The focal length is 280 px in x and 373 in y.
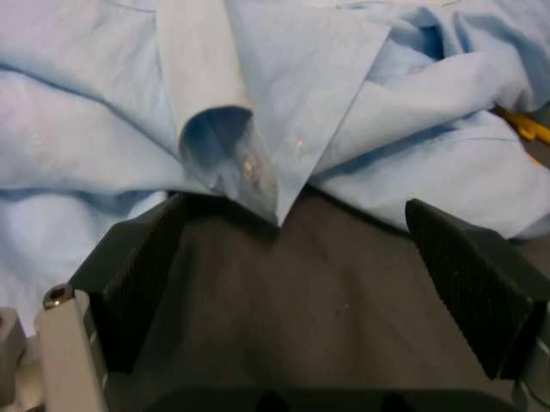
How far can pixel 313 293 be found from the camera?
0.174 m

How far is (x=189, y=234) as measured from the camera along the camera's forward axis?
0.572 feet

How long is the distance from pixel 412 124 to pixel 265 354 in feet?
0.446

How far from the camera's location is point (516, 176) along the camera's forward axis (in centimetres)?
18.2

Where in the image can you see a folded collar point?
(231, 154)

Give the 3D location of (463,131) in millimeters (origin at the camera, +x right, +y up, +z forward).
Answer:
(129, 38, 186)

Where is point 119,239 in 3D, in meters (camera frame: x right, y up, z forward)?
(-0.050, -0.008, 0.091)

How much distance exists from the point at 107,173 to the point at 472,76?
0.761 feet

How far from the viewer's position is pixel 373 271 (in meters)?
0.189

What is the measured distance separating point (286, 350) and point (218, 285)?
0.049 metres

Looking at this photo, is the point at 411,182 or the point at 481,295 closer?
the point at 481,295

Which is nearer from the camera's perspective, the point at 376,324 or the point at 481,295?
the point at 481,295

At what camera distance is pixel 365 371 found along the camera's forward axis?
0.161m

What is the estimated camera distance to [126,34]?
0.161 metres

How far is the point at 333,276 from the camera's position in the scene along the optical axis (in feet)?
0.592

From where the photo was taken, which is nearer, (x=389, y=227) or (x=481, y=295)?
(x=481, y=295)

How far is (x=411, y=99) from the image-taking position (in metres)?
0.172

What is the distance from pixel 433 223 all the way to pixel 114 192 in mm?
156
